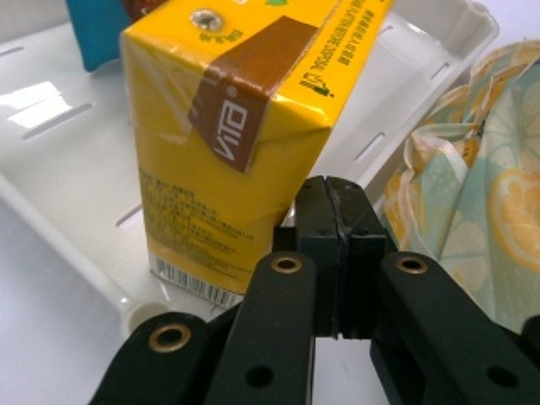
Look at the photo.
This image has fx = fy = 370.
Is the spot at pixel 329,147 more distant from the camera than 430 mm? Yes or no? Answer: no
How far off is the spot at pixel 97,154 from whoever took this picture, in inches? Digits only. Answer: 6.8
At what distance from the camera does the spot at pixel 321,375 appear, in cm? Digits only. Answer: 14.3
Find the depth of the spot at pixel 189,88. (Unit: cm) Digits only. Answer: 7.6
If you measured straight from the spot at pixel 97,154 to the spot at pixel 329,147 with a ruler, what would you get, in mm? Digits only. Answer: 120
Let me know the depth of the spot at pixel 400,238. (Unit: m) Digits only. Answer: 0.145
